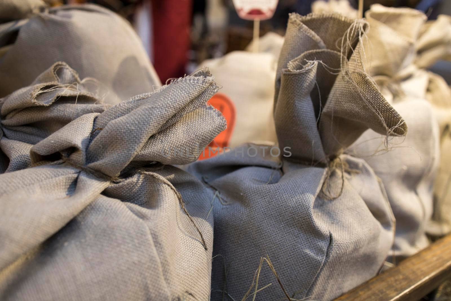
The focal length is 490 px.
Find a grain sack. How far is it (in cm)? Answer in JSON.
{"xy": [417, 112], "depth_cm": 53.6}
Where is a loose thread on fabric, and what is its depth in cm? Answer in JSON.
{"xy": [181, 205], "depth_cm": 39.9}
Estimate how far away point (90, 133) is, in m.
0.386
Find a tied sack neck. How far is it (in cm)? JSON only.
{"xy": [139, 133], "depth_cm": 36.4}
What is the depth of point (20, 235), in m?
0.326
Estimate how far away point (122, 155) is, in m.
0.364
